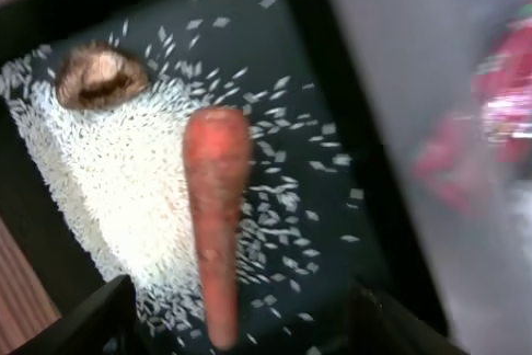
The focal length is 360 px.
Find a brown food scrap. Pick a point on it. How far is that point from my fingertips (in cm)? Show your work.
Where the fingertips would meet: at (240, 293), depth ≈ 9.5 cm
Brown food scrap: at (103, 78), depth ≈ 16.7 cm
Ahead = object depth − fingertip depth = 16.7 − 9.5 = 7.2 cm
Right of the fingertips ≈ -6.5 cm
Down from the fingertips ≈ -7.6 cm
Straight-line distance = √(ahead² + right² + down²) = √(7.2² + (-6.5)² + (-7.6)²) = 12.3 cm
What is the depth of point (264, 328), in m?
0.233
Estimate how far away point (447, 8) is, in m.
0.207
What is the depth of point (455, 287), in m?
0.241
